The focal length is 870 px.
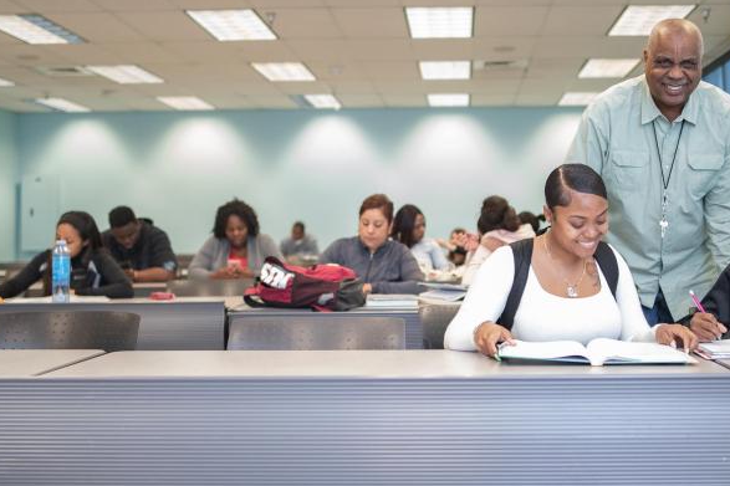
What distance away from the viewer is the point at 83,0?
23.5 feet

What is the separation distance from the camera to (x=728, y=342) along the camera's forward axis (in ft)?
6.70

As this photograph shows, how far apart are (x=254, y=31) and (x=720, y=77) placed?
4978 millimetres

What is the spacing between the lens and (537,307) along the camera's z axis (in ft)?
6.94

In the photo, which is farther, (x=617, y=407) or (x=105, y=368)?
(x=105, y=368)

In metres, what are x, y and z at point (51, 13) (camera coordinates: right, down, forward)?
(-2.66, -1.94, 7.51)

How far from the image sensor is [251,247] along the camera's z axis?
19.6 feet

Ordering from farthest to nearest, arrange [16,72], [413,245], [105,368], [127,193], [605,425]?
[127,193]
[16,72]
[413,245]
[105,368]
[605,425]

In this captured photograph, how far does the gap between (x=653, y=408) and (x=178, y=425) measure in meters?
0.86

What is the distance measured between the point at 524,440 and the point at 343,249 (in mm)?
3221

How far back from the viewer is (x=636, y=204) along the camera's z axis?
2.64m

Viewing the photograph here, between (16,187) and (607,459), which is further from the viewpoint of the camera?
(16,187)

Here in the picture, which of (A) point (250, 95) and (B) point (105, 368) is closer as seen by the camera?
(B) point (105, 368)

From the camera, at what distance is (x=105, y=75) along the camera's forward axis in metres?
10.3

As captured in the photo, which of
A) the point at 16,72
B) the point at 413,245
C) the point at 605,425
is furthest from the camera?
the point at 16,72

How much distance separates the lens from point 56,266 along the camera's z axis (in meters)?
3.92

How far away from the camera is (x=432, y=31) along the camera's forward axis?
8.24 meters

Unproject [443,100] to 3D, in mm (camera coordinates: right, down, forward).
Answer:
(1082, -1960, 12092)

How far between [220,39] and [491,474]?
7469 mm

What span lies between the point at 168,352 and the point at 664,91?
158 cm

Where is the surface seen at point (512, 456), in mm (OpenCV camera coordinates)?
(266, 385, 1541)

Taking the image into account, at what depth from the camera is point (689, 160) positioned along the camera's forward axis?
259 centimetres

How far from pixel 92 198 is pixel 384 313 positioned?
10.9 meters
